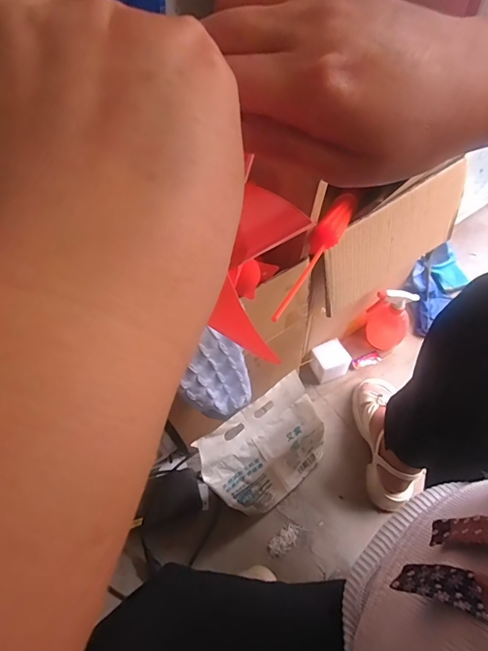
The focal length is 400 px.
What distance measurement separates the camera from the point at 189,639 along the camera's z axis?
0.38 meters

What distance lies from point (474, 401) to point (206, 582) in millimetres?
409

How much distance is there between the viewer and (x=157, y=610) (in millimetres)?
380

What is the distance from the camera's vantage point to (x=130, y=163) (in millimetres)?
83

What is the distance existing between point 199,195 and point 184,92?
0.03 metres

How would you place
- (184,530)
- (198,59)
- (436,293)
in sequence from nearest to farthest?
(198,59)
(184,530)
(436,293)

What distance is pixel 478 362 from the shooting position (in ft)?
1.76

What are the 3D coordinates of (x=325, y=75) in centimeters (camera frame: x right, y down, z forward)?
(2.9, -8.8, 14.1)

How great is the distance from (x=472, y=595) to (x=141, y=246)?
0.24 meters

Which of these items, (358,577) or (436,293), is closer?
(358,577)

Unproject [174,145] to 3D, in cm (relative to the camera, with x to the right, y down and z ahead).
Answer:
(-1.5, -3.9, 8.7)

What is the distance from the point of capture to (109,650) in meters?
0.34

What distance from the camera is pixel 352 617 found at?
377 millimetres

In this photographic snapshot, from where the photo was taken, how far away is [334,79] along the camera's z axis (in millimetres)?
142

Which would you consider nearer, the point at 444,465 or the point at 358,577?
the point at 358,577

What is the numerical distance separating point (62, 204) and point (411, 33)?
148 mm

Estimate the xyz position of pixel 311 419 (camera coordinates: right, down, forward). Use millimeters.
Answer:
(110, 152, 649)

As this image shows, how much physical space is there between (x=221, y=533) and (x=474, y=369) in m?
0.54

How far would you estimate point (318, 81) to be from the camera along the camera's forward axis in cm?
14.3

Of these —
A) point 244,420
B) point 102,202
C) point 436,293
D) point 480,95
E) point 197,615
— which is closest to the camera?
point 102,202

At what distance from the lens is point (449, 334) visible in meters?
0.55

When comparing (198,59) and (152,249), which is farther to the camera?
(198,59)

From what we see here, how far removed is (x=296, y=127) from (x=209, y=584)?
444 mm
